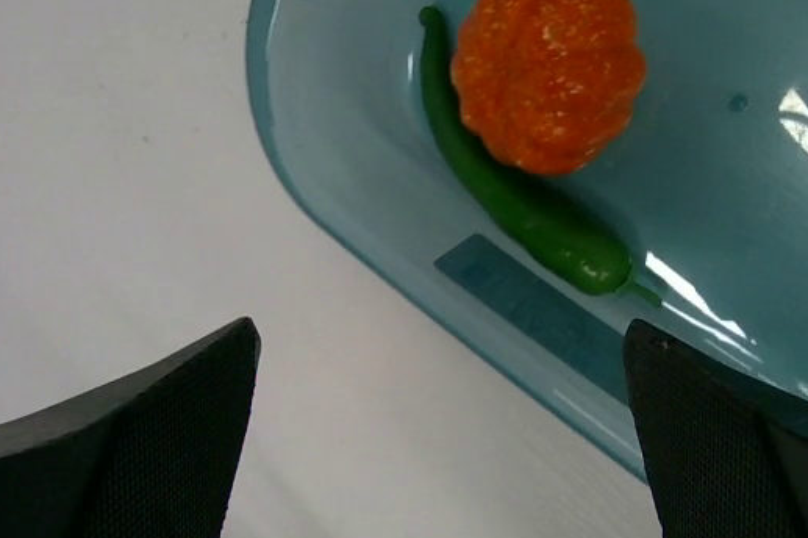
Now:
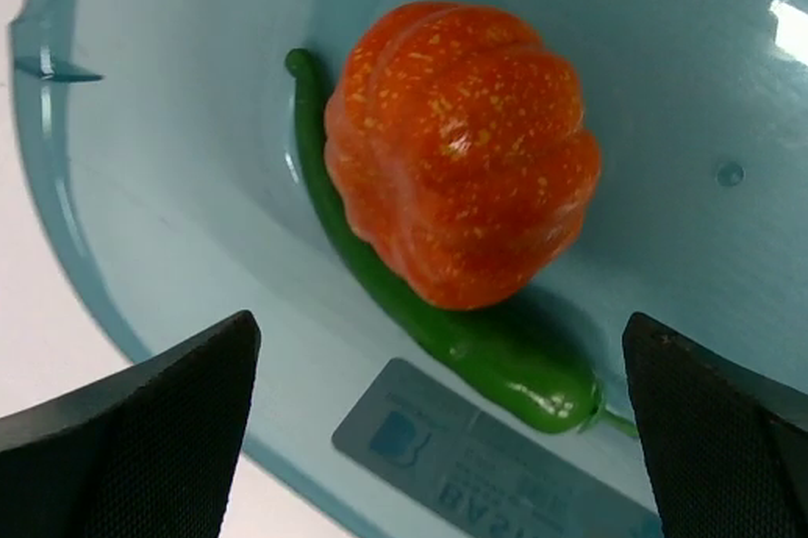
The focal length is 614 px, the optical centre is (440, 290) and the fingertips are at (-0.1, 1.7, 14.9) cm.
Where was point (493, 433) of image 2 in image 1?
[547, 292]
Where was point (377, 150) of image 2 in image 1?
[497, 45]
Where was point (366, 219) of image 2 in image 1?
[478, 106]
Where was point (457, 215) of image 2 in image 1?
[549, 82]
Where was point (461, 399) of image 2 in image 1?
[524, 268]
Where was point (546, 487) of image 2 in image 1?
[585, 329]
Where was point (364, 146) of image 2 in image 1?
[488, 45]
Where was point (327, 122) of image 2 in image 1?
[457, 39]
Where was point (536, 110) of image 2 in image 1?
[608, 18]
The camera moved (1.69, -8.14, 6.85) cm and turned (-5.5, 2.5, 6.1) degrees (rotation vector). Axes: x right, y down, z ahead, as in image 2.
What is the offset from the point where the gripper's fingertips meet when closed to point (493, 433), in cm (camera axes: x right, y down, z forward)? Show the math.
Match in image 1: (547, 292)
Lens distortion: small
Corrected for the turn = (547, 292) rotated by (5.5, -2.5, -6.1) degrees = (517, 223)
Disparity in y = 223 - 433 = -210 px
Pixels from centre = 223 - 290 = -67 px
Depth = (focal length * move down - pixels from centre * move ahead) / disparity = (614 * (-8.14) - (-67) * 6.85) / (-210) = (-4997.96 - (-458.95)) / (-210) = -4539.01 / (-210) = 21.6 cm
Right of the camera = (x - centre x) * depth / focal length = (493 - 440) * 21.6 / 614 = 1.9 cm
Down from the camera = (y - centre y) * depth / focal length = (433 - 290) * 21.6 / 614 = 5.0 cm
Offset = (right, down, depth) - fingertips = (1.9, 5.0, 21.6) - (-0.1, 1.7, 14.9) = (2.0, 3.3, 6.7) cm
If I closed now, would that point be between the fingertips? no
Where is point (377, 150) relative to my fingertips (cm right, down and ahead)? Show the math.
Match in image 1: (497, 45)
Lens distortion: small
Corrected for the turn = (497, 45) rotated by (5.5, -2.5, -6.1) degrees = (441, -29)
Disparity in y = -29 - 150 = -179 px
Pixels from centre = -29 - 290 = -319 px
Depth = (focal length * move down - pixels from centre * move ahead) / disparity = (614 * (-8.14) - (-319) * 6.85) / (-179) = (-4997.96 - (-2185.15)) / (-179) = -2812.81 / (-179) = 15.7 cm
Right of the camera = (x - centre x) * depth / focal length = (377 - 440) * 15.7 / 614 = -1.6 cm
Down from the camera = (y - centre y) * depth / focal length = (150 - 290) * 15.7 / 614 = -3.6 cm
Offset = (right, down, depth) - fingertips = (-1.6, -3.6, 15.7) - (-0.1, 1.7, 14.9) = (-1.5, -5.3, 0.8) cm
If I closed now, would that point be between the fingertips? no
